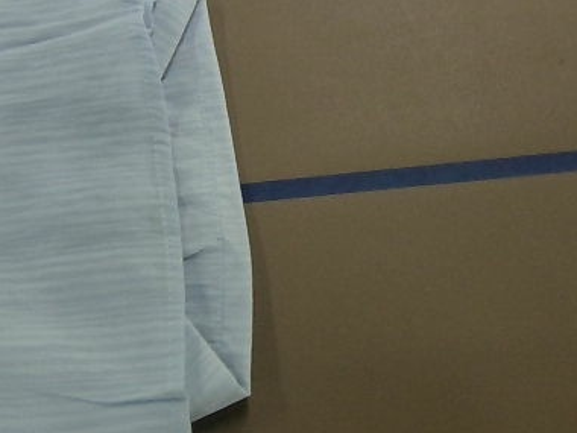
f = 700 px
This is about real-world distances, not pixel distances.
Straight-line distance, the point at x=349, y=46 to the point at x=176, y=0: 9.3 cm.
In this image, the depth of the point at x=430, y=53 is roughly 34.4 cm.
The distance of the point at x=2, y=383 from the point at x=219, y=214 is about 11.9 cm.
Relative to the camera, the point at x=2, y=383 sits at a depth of 30.9 cm.
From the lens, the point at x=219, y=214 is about 32.3 cm away.
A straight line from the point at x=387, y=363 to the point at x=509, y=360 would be 5.2 cm long.
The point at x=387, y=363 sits 30.4 cm from the camera.
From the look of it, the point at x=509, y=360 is 30.2 cm from the camera.
